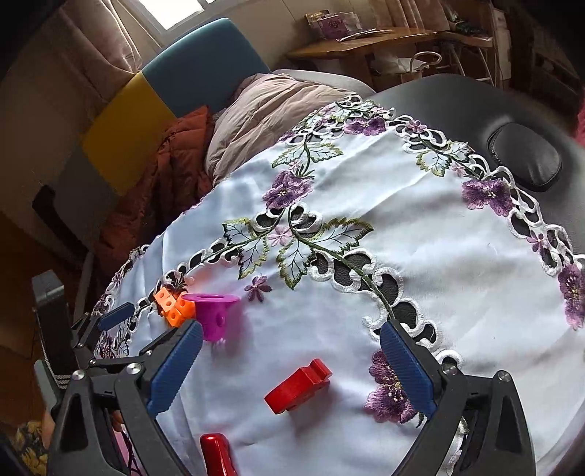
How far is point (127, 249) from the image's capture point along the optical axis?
0.502 metres

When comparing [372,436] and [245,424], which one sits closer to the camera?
[372,436]

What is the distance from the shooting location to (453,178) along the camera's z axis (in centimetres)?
17.1

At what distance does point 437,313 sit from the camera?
13.4cm

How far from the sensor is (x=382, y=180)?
0.208 meters

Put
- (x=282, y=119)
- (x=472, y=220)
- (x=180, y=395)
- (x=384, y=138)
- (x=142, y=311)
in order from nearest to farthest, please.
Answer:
(x=472, y=220), (x=180, y=395), (x=384, y=138), (x=142, y=311), (x=282, y=119)

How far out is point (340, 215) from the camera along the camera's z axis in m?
0.211

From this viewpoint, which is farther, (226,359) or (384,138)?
(384,138)

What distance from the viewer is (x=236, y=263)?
240mm

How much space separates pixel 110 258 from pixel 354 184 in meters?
0.714

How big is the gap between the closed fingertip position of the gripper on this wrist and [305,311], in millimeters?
57

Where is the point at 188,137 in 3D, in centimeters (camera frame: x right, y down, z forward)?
(-27.1, -31.0, 48.7)

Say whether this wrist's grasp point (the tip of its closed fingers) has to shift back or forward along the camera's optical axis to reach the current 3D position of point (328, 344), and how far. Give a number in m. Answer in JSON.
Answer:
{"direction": "forward", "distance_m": 0.033}

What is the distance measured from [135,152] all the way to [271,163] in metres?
0.681

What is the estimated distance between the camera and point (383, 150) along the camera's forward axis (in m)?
0.226

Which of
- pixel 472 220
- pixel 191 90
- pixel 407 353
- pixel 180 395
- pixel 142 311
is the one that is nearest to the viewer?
pixel 407 353

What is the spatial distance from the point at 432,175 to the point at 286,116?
0.304 meters

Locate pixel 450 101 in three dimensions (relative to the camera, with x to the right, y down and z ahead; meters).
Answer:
(0.251, -0.243, 0.220)

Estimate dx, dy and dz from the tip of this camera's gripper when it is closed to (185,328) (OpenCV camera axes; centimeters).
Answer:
(-5.4, 0.0, -3.0)

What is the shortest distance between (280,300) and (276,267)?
0.111ft

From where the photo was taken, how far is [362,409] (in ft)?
0.410

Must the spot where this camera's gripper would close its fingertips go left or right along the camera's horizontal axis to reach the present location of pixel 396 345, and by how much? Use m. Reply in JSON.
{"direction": "right", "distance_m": 0.049}

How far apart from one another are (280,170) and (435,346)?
0.866 feet

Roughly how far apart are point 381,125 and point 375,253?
0.631ft

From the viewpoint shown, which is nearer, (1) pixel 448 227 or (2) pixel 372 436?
(2) pixel 372 436

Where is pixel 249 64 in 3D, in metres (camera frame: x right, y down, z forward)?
(-0.147, -0.680, 0.573)

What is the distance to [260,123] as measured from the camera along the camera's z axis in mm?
403
